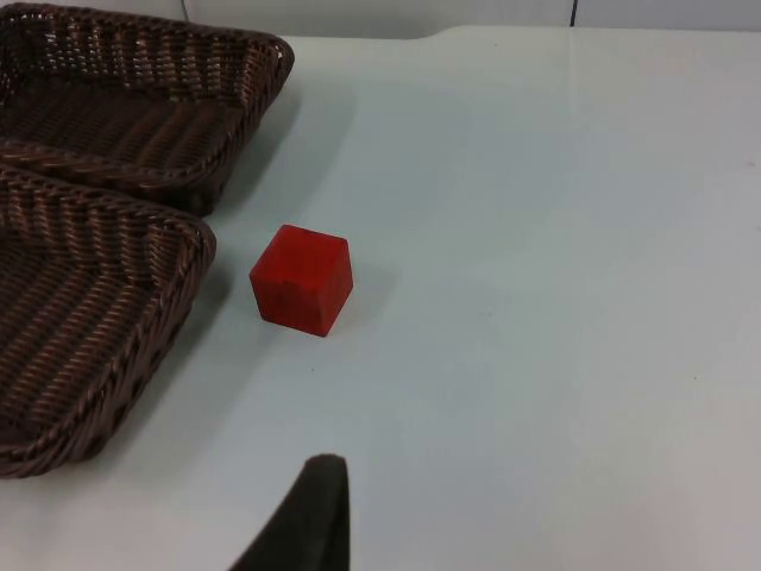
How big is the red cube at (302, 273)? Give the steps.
Actual size ≈ 6.6 cm
Opposite edges: (288, 326), (315, 232)
Size in the image = √((315 − 288)² + (326 − 232)²) = 98 px
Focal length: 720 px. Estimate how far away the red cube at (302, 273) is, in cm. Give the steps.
Depth = focal length × actual size / size in the image = 720 × 6.6 / 98 = 48.5 cm
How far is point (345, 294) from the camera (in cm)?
50.1
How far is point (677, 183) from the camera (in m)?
0.566
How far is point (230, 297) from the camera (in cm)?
51.4
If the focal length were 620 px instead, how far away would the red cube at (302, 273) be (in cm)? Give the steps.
Depth = focal length × actual size / size in the image = 620 × 6.6 / 98 = 41.8 cm
